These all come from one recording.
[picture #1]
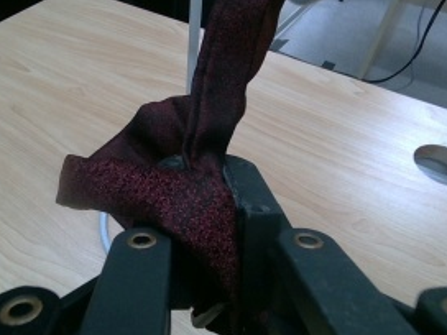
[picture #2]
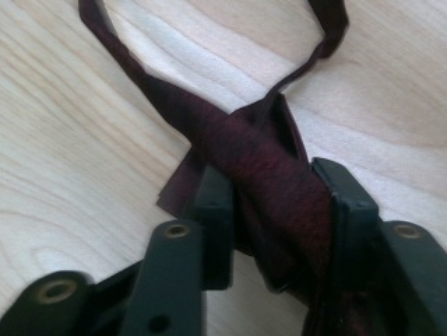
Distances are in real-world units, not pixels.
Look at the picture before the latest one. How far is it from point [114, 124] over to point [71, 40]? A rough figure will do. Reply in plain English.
The straight-line distance between point [114, 124] and point [71, 40] is 18 cm.
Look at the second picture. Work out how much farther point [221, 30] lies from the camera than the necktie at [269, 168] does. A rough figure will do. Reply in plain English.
The depth of point [221, 30] exceeds that of the necktie at [269, 168] by 3 cm.
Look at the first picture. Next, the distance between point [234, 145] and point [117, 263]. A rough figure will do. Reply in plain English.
Point [234, 145] and point [117, 263] are 27 cm apart.
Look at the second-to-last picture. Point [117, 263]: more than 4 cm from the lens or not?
yes
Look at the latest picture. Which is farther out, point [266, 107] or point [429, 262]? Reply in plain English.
Looking at point [266, 107] and point [429, 262], the one further back is point [266, 107].
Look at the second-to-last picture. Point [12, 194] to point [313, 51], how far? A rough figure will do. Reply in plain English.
The real-world distance between point [12, 194] and point [313, 51] is approximately 164 cm.
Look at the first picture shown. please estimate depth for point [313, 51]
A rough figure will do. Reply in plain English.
The distance from the camera to point [313, 51] is 170 cm.
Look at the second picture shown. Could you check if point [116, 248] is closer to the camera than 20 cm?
yes
